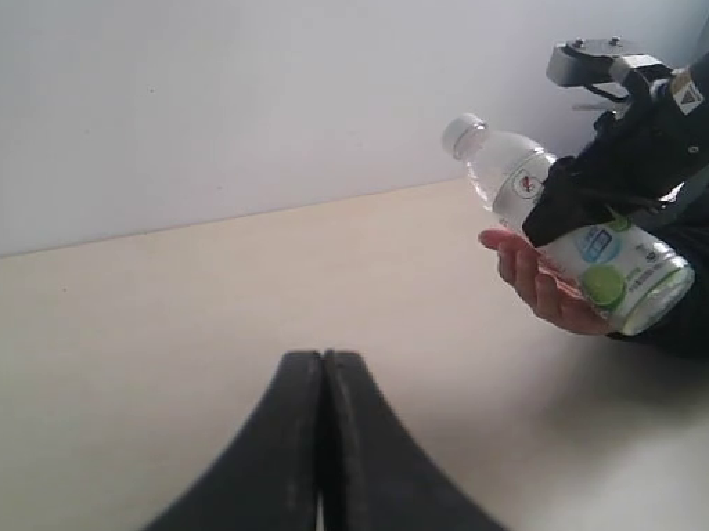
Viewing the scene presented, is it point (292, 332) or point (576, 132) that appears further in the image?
point (576, 132)

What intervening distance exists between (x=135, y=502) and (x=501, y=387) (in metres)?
0.332

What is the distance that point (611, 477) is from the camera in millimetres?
558

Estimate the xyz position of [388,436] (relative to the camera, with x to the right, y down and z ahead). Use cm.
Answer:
(0.4, 2.2, 9.0)

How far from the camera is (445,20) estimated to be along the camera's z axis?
0.849m

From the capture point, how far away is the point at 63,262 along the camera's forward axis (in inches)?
26.48

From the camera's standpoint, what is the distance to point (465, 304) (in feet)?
2.451

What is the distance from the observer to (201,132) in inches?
28.50

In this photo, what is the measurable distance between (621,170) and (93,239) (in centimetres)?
52.8

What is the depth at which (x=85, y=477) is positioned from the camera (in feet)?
1.498

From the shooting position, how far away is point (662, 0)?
3.664 ft

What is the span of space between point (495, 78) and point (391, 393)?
0.561 metres

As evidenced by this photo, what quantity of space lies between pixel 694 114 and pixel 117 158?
1.711 feet

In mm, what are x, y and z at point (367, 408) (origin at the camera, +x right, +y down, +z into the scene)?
(2, 20, 97)

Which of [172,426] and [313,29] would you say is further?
[313,29]

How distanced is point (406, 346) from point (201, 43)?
36.2 cm

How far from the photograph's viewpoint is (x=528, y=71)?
1.008 m

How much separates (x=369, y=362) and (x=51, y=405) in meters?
0.265

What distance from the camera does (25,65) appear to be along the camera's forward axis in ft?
1.889

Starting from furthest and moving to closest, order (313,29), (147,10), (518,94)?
(518,94) > (313,29) > (147,10)

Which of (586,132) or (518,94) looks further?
(586,132)

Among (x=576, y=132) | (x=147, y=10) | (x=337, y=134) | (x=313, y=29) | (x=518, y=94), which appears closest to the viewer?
(x=147, y=10)

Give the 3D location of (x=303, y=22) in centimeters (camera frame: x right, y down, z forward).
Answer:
(-5.5, -26.5, 72.6)
